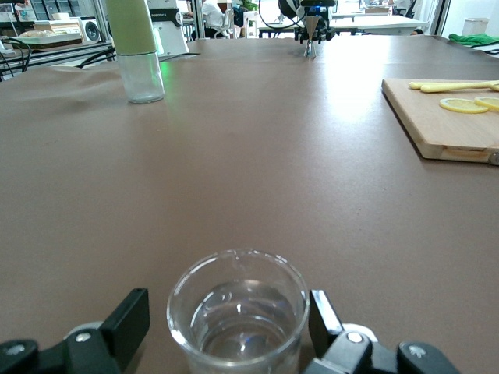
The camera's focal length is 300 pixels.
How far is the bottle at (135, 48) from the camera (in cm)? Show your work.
Physical span ≈ 6.8 cm
Opposite edges: (116, 53), (155, 45)
Span in the image = √((155 − 116)² + (53 − 45)²) = 40 px
Depth = focal length × physical span ÷ span in the image = 300 × 6.8 ÷ 40 = 51.0 cm
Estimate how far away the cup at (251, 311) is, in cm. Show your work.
Physical span ≈ 6.5 cm
Opposite edges: (167, 311), (308, 311)
Span in the image = 308 − 167 = 141 px
Depth = focal length × physical span ÷ span in the image = 300 × 6.5 ÷ 141 = 13.8 cm
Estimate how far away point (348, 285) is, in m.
0.180
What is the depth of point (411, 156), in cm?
32.5
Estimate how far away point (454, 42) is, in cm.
114.9
